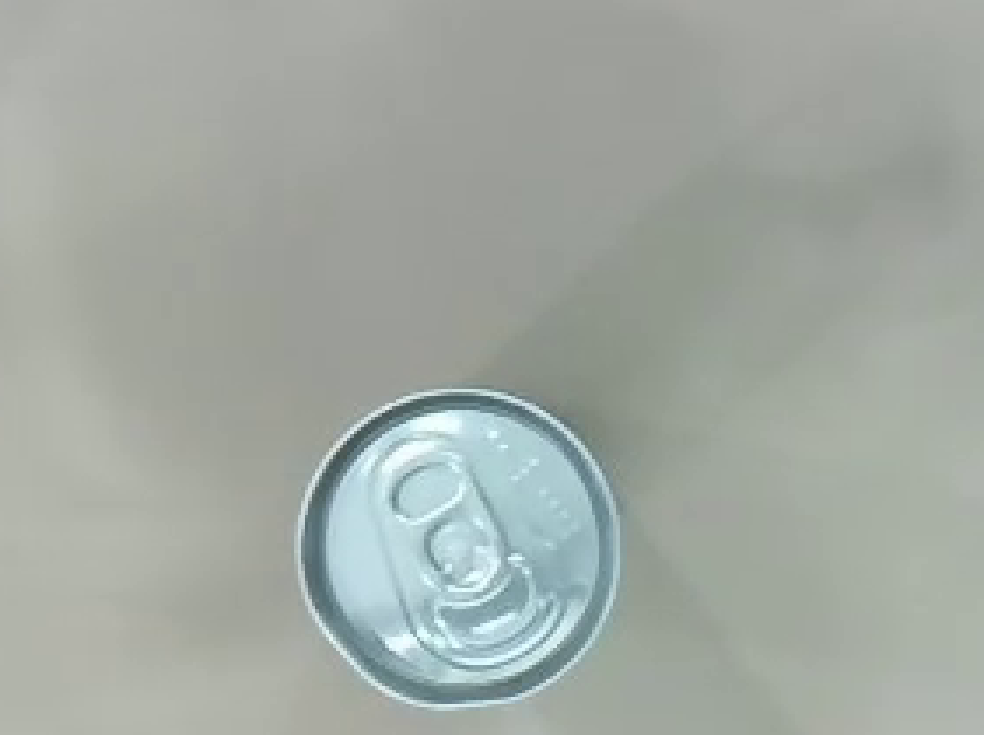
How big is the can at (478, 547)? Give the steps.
Physical size ≈ 5.2 cm
Edges: (299, 547), (618, 547)
Apparent size = 618 - 299 = 319 px
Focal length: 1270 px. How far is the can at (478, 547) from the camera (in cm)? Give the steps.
Depth = focal length × physical size / apparent size = 1270 × 5.2 / 319 = 20.7 cm
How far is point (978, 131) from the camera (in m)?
0.331
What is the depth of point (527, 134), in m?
0.323
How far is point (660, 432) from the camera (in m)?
0.333
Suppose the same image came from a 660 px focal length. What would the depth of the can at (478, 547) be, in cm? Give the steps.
Depth = focal length × physical size / apparent size = 660 × 5.2 / 319 = 10.8 cm
